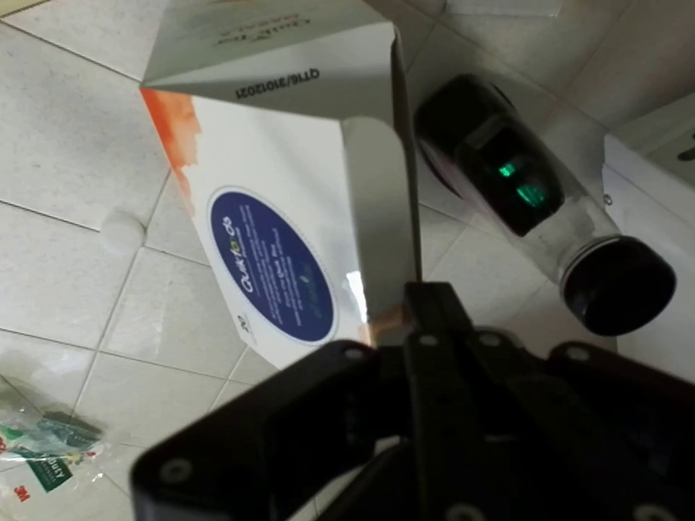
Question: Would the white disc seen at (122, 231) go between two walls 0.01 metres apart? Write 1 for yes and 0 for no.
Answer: 0

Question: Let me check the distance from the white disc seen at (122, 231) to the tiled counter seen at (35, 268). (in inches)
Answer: 2.7 inches

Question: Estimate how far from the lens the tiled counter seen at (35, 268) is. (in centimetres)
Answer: 36.8 centimetres

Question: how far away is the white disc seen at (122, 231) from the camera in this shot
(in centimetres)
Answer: 36.3 centimetres

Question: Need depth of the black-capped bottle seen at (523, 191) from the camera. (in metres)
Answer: 0.266 metres

